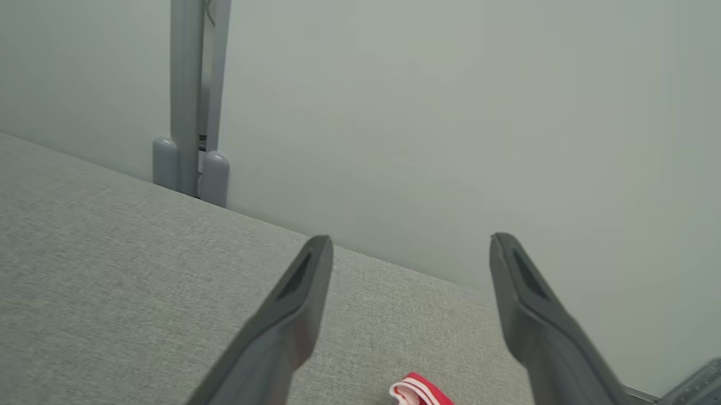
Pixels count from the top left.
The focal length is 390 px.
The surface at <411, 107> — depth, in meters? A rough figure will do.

I'd estimate 0.52 metres.

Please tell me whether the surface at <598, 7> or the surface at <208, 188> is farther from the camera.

I think the surface at <208, 188>.

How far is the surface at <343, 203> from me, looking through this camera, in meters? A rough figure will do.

The depth is 0.63 metres.

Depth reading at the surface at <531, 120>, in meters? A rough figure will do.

Close to 0.49 metres.

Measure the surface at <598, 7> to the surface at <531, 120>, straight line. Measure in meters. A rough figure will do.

About 0.14 metres apart.

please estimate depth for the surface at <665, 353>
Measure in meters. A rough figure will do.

0.64 metres.

